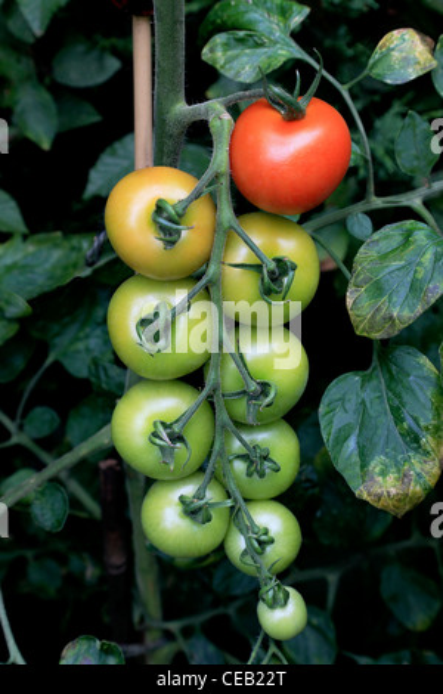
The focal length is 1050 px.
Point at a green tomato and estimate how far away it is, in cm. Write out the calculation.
Position in the image: (176, 337)
Opposite edges: (114, 293), (205, 361)
Size in the image = √((205 − 114)² + (361 − 293)²) = 114 px
True size ≈ 4.6 cm
Depth = focal length × true size / size in the image = 1050 × 4.6 / 114 = 42.4 cm
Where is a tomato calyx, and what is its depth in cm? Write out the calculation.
Position in the image: (272, 276)
Opposite edges: (225, 263), (291, 282)
Size in the image = √((291 − 225)² + (282 − 263)²) = 69 px
True size ≈ 2.6 cm
Depth = focal length × true size / size in the image = 1050 × 2.6 / 69 = 39.6 cm
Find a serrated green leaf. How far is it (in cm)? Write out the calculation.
Position in the image: (245, 55)
Opposite edges: (203, 53), (296, 55)
Size in the image = √((296 − 203)² + (55 − 53)²) = 93 px
True size ≈ 4.3 cm
Depth = focal length × true size / size in the image = 1050 × 4.3 / 93 = 48.5 cm
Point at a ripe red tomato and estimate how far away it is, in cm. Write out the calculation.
Position in the image: (288, 157)
Opposite edges: (232, 169), (350, 142)
Size in the image = √((350 − 232)² + (169 − 142)²) = 121 px
True size ≈ 4.6 cm
Depth = focal length × true size / size in the image = 1050 × 4.6 / 121 = 39.9 cm
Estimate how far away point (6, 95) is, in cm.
61.2
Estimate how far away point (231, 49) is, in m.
0.487
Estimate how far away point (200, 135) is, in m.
0.619
